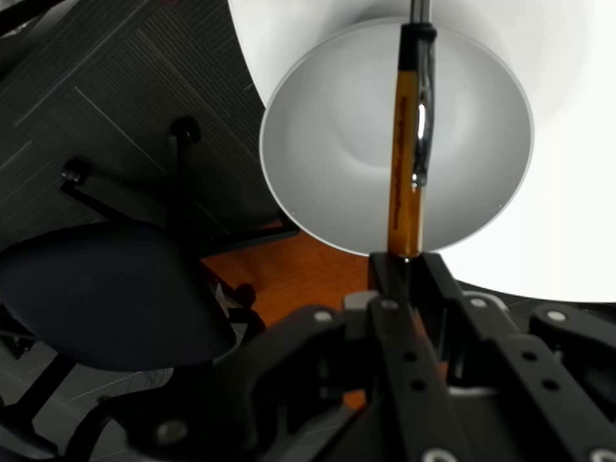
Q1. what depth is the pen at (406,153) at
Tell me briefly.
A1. It's roughly 15.5 cm from the lens.

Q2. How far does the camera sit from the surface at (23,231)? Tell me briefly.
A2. It's 156.3 cm away.

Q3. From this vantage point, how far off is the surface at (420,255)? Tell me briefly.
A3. Depth: 16.3 cm.

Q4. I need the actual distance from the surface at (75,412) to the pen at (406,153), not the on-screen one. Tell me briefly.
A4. About 261.4 cm apart.

